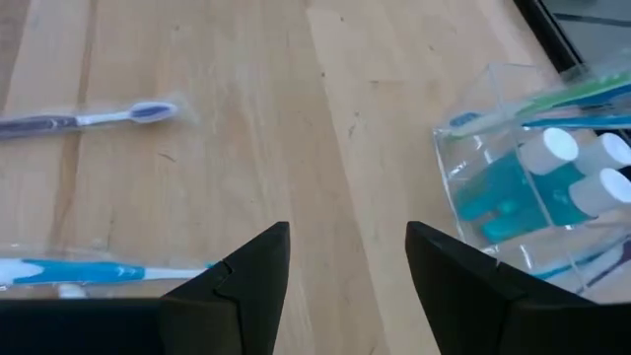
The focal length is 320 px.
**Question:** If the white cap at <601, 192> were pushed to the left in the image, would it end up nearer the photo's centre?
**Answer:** Yes

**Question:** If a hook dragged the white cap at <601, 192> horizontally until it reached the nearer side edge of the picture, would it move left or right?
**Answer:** Right

